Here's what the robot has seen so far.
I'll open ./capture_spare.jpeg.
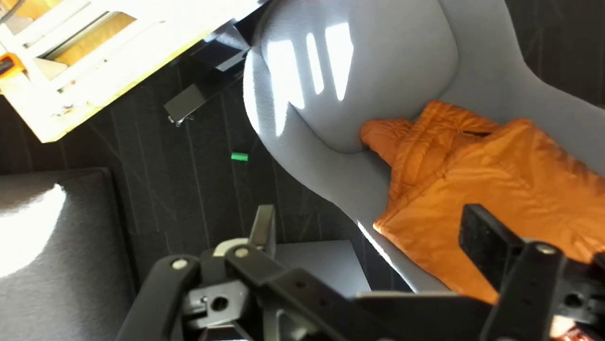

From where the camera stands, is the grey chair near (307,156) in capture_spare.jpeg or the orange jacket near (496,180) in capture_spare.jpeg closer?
The orange jacket.
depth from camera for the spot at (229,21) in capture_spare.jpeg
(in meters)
~0.560 metres.
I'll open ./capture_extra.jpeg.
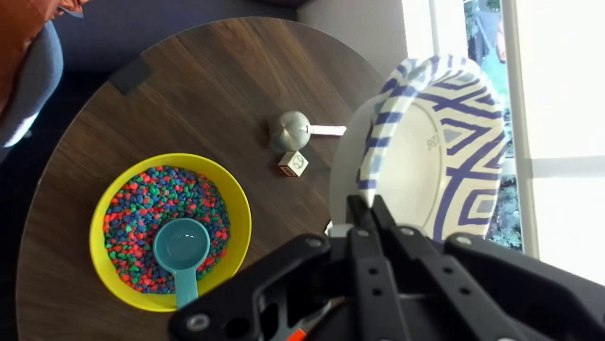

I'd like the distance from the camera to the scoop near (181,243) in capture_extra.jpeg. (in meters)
~0.416 metres.
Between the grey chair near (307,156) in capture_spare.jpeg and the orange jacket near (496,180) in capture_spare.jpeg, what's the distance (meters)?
~0.448 metres.
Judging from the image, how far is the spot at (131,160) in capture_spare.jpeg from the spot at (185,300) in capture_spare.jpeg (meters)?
~1.349 metres.
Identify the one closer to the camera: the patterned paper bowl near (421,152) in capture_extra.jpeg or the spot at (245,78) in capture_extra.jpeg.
The patterned paper bowl near (421,152) in capture_extra.jpeg.
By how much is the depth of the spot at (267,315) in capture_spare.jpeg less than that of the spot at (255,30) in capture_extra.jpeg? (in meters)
0.438 metres.
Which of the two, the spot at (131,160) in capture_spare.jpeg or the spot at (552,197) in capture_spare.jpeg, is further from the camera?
The spot at (131,160) in capture_spare.jpeg.
